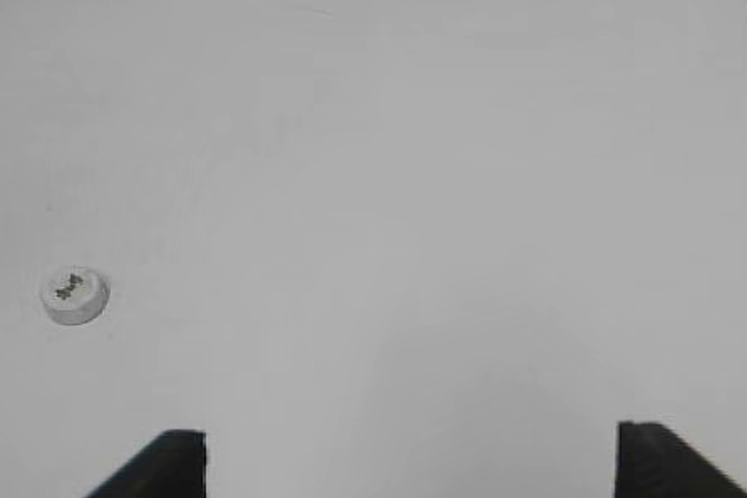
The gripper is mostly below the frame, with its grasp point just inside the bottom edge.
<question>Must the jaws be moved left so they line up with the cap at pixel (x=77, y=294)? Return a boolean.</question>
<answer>true</answer>
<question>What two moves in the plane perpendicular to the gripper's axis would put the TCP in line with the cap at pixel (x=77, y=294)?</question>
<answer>Move the gripper 0.17 m to the left and 0.09 m down.</answer>
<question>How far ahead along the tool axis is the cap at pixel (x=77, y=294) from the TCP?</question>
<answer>0.29 m more.</answer>
